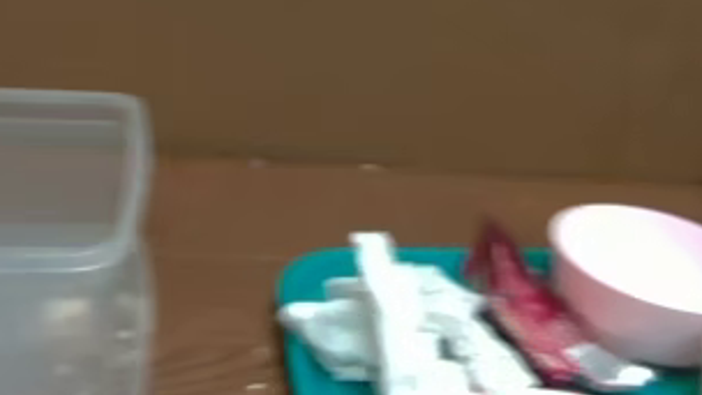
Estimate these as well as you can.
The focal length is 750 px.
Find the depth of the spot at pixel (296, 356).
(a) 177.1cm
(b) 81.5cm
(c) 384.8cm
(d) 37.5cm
d
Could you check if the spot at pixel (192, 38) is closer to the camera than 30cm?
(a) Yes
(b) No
b
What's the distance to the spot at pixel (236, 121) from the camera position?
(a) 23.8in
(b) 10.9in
a
